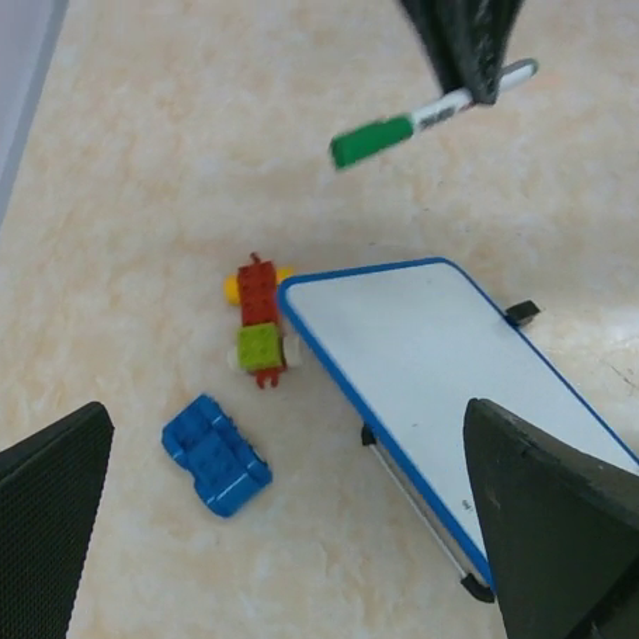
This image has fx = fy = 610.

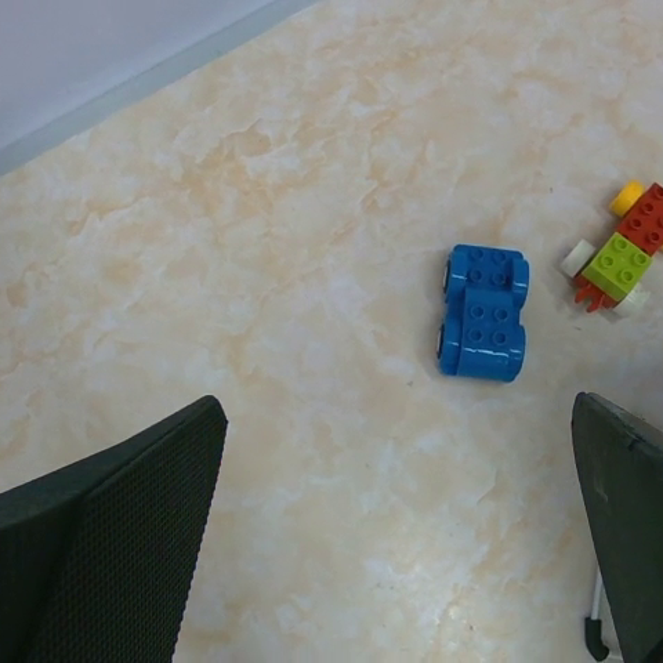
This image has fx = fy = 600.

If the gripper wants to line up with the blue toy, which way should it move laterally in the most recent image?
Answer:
right
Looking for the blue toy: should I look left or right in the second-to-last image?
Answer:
left
